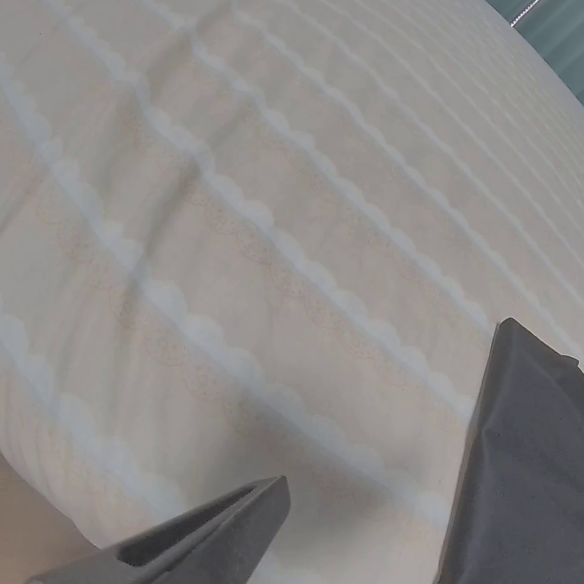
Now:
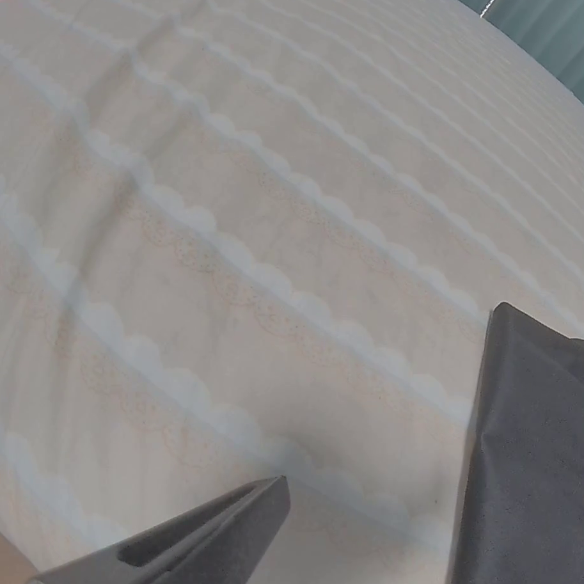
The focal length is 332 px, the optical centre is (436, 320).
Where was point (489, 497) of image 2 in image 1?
[484, 481]
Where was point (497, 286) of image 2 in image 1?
[505, 301]
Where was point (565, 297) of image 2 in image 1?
[561, 316]
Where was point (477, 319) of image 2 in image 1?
[486, 330]
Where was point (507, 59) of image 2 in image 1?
[533, 76]
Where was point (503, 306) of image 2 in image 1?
[509, 320]
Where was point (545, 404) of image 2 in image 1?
[536, 409]
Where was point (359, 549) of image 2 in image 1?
[377, 515]
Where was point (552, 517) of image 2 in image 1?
[532, 505]
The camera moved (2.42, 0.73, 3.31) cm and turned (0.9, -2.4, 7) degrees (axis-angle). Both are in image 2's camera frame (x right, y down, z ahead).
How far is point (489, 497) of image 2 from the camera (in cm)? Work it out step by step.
Same point in image 1: (484, 481)
Lens distortion: too large to triangulate
Depth ~ 17.1 cm
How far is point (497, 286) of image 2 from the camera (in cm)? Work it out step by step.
Same point in image 1: (505, 301)
Lens distortion: small
Without the rotation = (505, 301) rotated by (-0.9, 2.4, -7) degrees = (517, 297)
Parallax in x = 517 - 497 = 20 px
Pixels from centre = 517 - 436 = 81 px
Depth = (focal length * move right - pixels from centre * move ahead) / parallax = (332 * 2.42 - 81 * 3.31) / 20 = (803.44 - 268.11) / 20 = 535.33 / 20 = 26.8 cm
